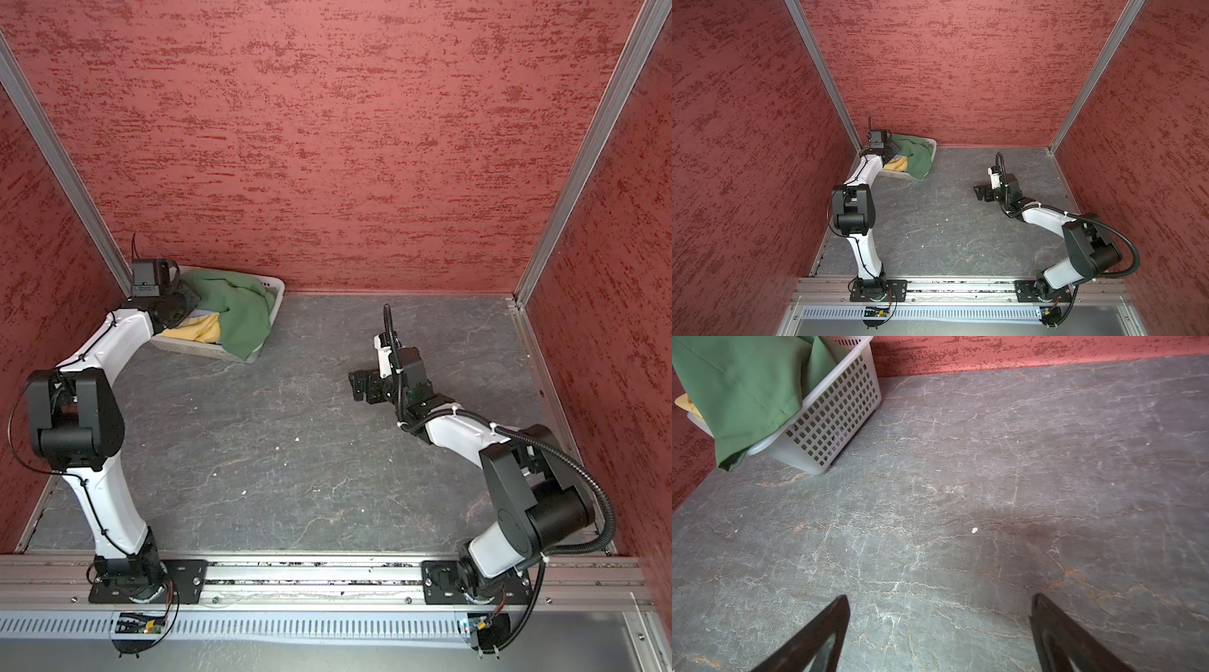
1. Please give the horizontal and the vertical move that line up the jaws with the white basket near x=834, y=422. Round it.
Left: 0.17 m, then up: 0.06 m.
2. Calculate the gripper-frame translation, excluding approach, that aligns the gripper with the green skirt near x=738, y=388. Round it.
Left: 0.25 m, then up: 0.10 m.
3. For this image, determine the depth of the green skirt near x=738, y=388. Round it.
0.23 m.
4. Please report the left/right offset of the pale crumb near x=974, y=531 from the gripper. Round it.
Right: 0.04 m.
